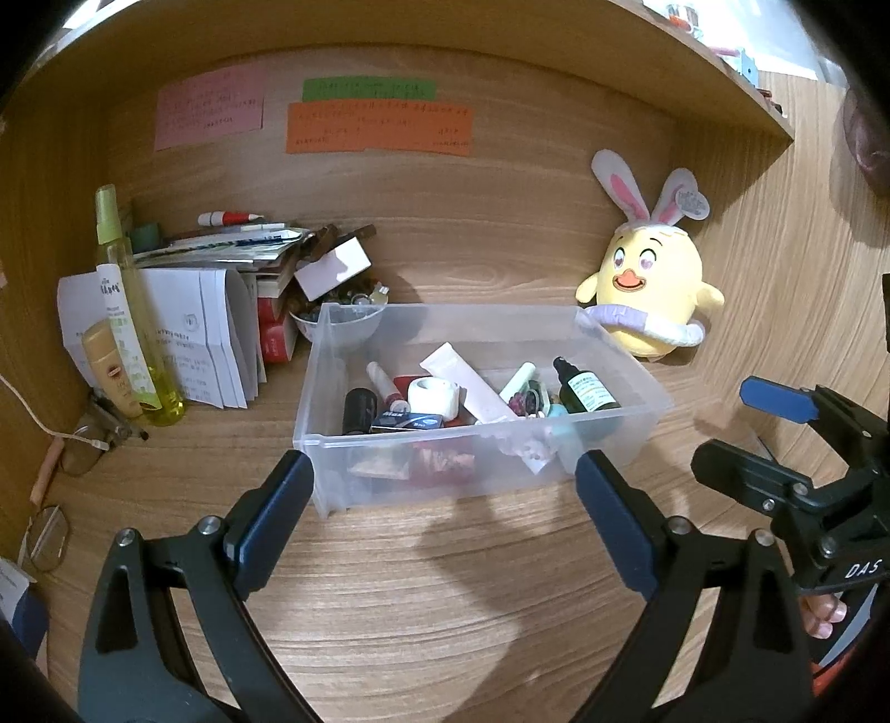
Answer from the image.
Can you see whether the yellow plush chick @ (x=647, y=287) or the white tape roll @ (x=431, y=395) is farther from the camera? Answer: the yellow plush chick
Please work out how wide the white tape roll @ (x=431, y=395) is. No need to be exact. Don't use digits. Answer: forty-one millimetres
depth from camera for the orange note @ (x=320, y=126)
No need to be exact. Don't use digits. Answer: two hundred ninety-two millimetres
